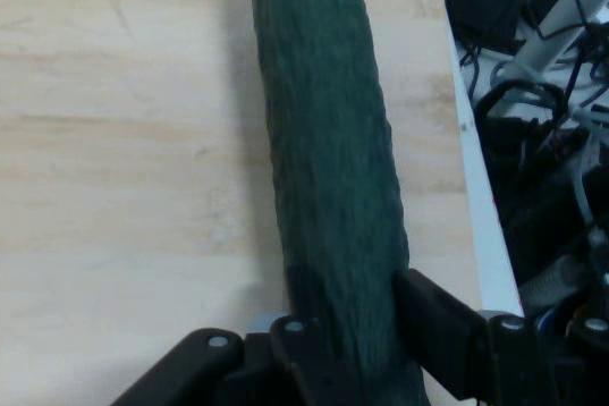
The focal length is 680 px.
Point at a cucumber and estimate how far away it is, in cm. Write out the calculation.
Location: (343, 235)
Endpoints: (275, 191), (395, 173)
Size in the image = √((395 - 275)² + (191 - 173)²) = 121 px
Real size ≈ 3.5 cm
Depth = focal length × real size / size in the image = 680 × 3.5 / 121 = 19.7 cm
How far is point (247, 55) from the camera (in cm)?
25.3
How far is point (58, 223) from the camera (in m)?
0.211
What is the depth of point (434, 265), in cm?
22.1
